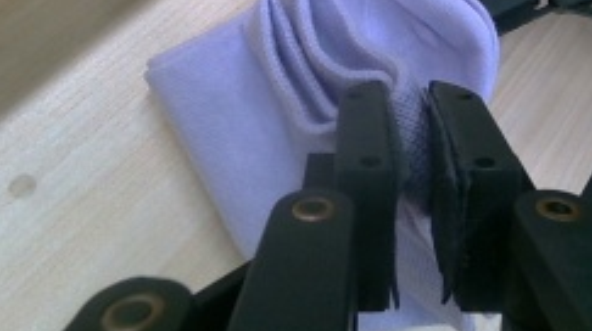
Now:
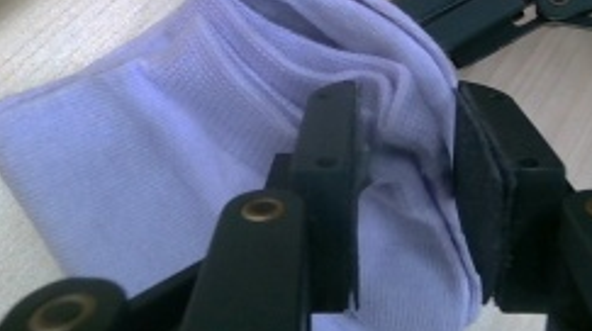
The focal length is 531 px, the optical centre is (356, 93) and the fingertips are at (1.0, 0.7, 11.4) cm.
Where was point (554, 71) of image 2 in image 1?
[558, 53]
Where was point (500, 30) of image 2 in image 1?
[525, 11]
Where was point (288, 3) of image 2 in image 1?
out of view
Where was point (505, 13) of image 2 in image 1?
out of view
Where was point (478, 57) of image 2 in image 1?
[509, 29]
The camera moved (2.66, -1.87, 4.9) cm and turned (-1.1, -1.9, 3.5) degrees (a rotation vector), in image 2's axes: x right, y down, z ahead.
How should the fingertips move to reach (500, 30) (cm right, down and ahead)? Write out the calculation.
In image 1: (525, 11)
Lens distortion: small
Corrected for the turn = (525, 11) rotated by (1.1, 1.9, -3.5) degrees = (539, -11)
Shift in y = -11 − 30 = -41 px
Pixels from centre = -11 − 93 = -104 px
Depth = (focal length × move down − pixels from centre × move ahead) ÷ shift = (531 × (-1.87) − (-104) × 4.9) ÷ (-41) = (-992.97 − (-509.6)) ÷ (-41) = -483.37 ÷ (-41) = 11.8 cm
Right of the camera = (x − centre x) × depth ÷ focal length = (500 − 356) × 11.8 ÷ 531 = 3.2 cm
Down from the camera = (y − centre y) × depth ÷ focal length = (30 − 93) × 11.8 ÷ 531 = -1.4 cm
Offset = (right, down, depth) − fingertips = (3.2, -1.4, 11.8) − (1.0, 0.7, 11.4) = (2.2, -2.1, 0.4) cm
Between the fingers? no
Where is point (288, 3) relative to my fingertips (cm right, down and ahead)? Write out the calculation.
In image 1: out of view, so can't triangulate
Estimated depth ≈ 10.3 cm
Right of the camera = (x − centre x) × depth ÷ focal length = (288 − 356) × 10.3 ÷ 531 = -1.3 cm
Down from the camera = (y − centre y) × depth ÷ focal length = (3 − 93) × 10.3 ÷ 531 = -1.7 cm
Offset = (right, down, depth) − fingertips = (-1.3, -1.7, 10.3) − (1.0, 0.7, 11.4) = (-2.3, -2.4, -1.1) cm
Between the fingers? no
